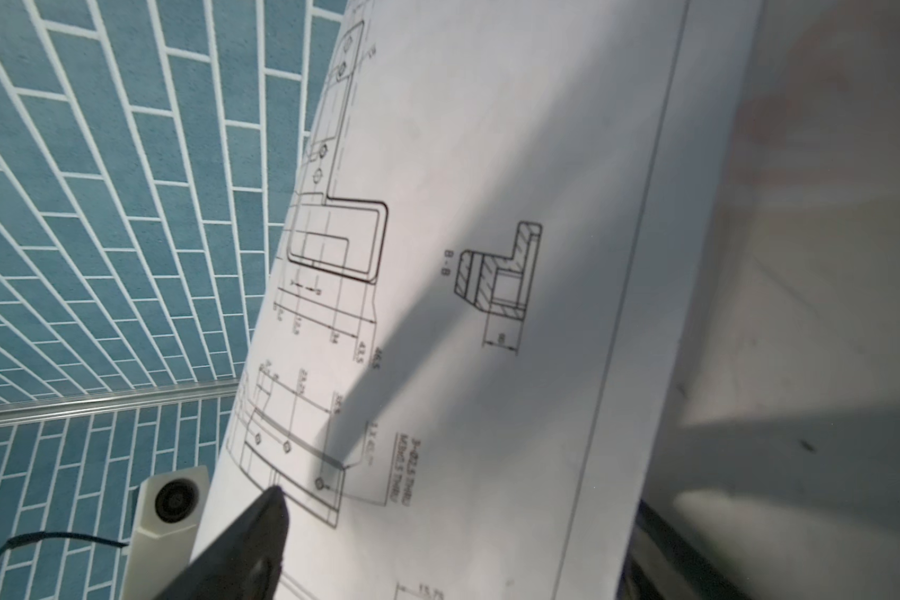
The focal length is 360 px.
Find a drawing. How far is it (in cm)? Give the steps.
Pixel: (491, 278)
Opposite edges: (456, 274), (530, 289)
Span in pixels = √((530 - 456)² + (289 - 274)²) = 76 px
True span ≈ 1.8 cm
Distance = focal length × true span / span in pixels = 360 × 1.8 / 76 = 8.5 cm
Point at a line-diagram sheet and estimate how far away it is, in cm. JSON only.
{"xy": [463, 346], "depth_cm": 8.7}
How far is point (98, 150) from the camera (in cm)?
38.2
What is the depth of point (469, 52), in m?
0.099
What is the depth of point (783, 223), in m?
0.069
